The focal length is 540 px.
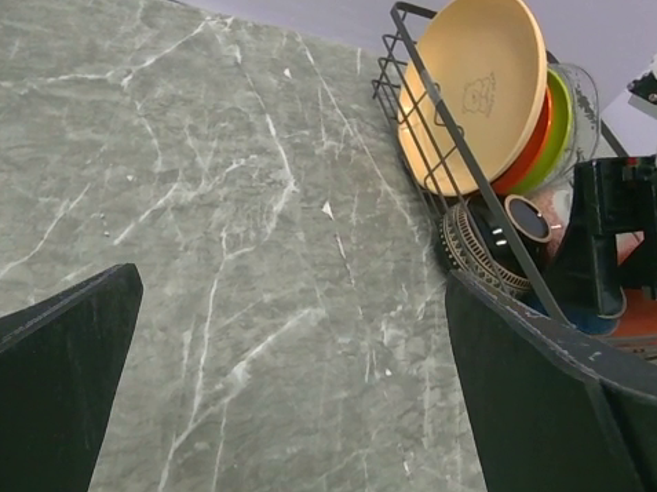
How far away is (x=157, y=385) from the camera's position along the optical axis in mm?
346

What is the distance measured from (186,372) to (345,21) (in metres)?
0.515

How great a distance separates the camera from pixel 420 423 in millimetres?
418

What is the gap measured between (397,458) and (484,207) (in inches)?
9.17

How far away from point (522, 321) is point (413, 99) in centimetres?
50.0

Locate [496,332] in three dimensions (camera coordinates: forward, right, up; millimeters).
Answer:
(110, 34, -17)

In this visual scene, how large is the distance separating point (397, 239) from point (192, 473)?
11.29 inches

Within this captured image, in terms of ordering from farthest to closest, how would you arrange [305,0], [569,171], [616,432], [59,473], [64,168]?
[305,0] → [569,171] → [64,168] → [59,473] → [616,432]

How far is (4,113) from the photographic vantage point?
0.410 metres

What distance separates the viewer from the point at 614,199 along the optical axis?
356 millimetres

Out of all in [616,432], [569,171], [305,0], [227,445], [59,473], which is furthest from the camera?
[305,0]

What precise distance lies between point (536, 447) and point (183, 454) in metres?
0.284

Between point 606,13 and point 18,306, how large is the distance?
0.838 m

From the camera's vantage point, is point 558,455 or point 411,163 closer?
point 558,455

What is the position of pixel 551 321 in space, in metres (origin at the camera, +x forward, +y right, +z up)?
(0.106, 0.043, -0.015)

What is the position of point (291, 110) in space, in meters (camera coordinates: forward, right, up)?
(0.569, -0.040, 0.144)

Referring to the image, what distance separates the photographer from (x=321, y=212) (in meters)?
0.500

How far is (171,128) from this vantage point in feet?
1.570

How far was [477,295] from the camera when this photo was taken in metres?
0.124

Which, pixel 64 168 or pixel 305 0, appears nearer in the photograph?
pixel 64 168

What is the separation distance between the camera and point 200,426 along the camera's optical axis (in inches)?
13.53

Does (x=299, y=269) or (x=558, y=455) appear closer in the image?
(x=558, y=455)

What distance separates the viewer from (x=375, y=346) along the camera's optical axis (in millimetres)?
441
